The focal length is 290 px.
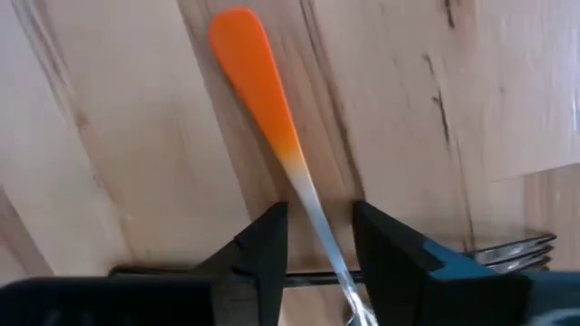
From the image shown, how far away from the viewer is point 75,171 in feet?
0.350

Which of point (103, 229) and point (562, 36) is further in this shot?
point (103, 229)

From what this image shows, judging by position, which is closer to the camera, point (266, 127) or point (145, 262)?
point (266, 127)

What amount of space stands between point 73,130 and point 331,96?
9.1cm

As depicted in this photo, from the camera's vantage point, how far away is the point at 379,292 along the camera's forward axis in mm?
82

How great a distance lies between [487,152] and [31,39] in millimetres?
155

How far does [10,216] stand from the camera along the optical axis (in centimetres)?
11.3

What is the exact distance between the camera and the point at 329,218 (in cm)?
10.8

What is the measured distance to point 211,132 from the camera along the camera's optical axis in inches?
3.96

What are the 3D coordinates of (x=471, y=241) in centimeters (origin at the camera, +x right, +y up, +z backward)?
(6.6, -2.9, -10.9)

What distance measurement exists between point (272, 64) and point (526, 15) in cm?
7.7

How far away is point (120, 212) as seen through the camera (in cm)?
11.1

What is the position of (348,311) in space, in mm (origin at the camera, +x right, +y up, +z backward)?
(22, -61, -121)

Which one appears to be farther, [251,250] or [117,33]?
[117,33]

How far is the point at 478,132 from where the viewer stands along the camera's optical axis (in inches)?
3.83

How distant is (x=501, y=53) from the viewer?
0.295ft

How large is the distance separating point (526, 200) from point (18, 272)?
201 mm

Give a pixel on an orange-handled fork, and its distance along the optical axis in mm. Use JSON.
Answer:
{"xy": [263, 99], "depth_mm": 93}
